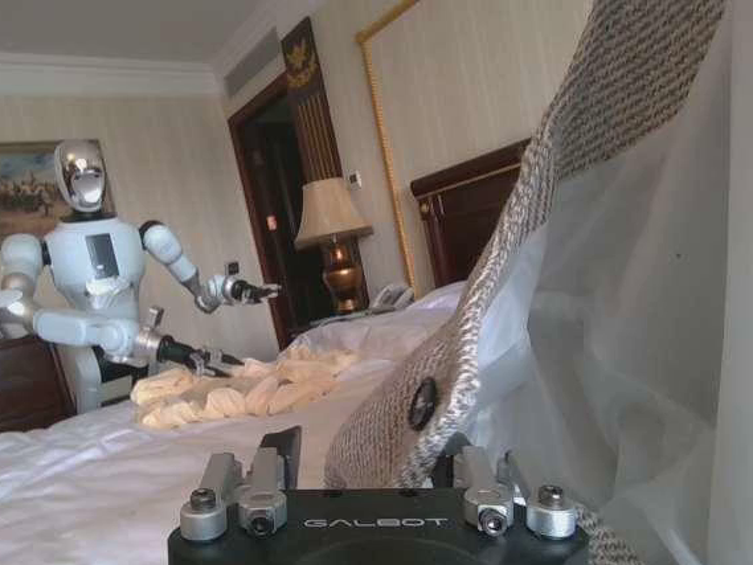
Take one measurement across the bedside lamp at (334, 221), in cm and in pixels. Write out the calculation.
Physical size: about 57.0 cm
Edges: (327, 286), (340, 179)
Size in pixels = sqrt((340 - 327)^2 + (286 - 179)^2) = 108 px
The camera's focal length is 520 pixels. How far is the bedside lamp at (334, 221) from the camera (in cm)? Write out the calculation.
Depth = focal length * physical size / size in pixels = 520 * 57.0 / 108 = 274.4 cm
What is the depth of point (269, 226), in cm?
394.9
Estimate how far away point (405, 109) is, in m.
2.54
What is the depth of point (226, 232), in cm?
389.5
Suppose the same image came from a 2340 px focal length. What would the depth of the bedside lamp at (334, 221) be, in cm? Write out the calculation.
Depth = focal length * physical size / size in pixels = 2340 * 57.0 / 108 = 1235.0 cm
